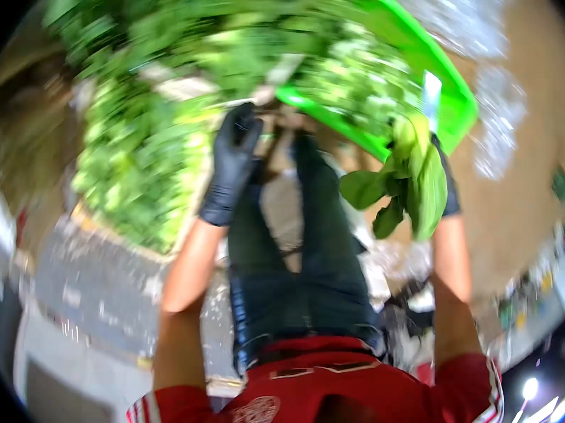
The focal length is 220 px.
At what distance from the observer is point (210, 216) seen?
0.282 m

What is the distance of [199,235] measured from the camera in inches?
11.54

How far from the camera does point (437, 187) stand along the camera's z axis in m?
0.216

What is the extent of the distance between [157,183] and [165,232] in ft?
0.773

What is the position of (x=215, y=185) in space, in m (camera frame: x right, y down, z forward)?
(-0.090, -0.035, 0.282)

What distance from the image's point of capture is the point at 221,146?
27.4 cm

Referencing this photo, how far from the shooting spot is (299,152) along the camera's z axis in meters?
0.868

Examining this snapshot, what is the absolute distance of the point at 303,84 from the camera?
711 millimetres

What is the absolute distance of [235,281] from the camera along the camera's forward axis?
1.682 ft

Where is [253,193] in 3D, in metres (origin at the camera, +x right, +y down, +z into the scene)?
(-0.096, -0.058, 0.711)

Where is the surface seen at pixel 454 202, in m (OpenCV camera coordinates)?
(0.280, -0.016, 0.274)

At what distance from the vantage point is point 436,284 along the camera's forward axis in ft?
0.963

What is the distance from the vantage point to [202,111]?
0.417 meters
